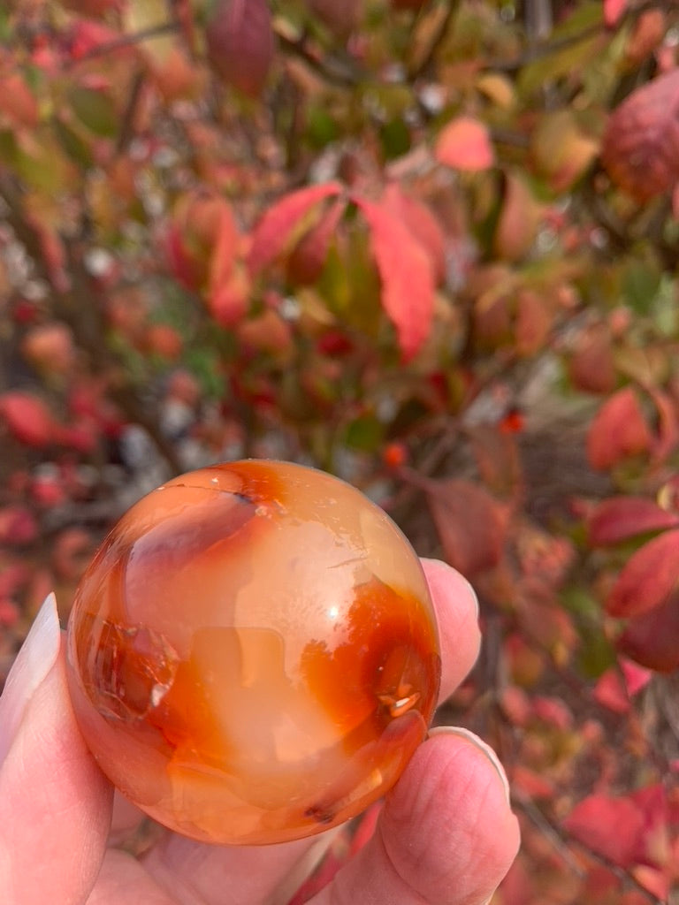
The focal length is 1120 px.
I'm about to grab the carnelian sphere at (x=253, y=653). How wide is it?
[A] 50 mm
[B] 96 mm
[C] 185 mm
[A] 50 mm
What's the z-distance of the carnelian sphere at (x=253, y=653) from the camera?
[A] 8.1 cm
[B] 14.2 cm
[B] 14.2 cm
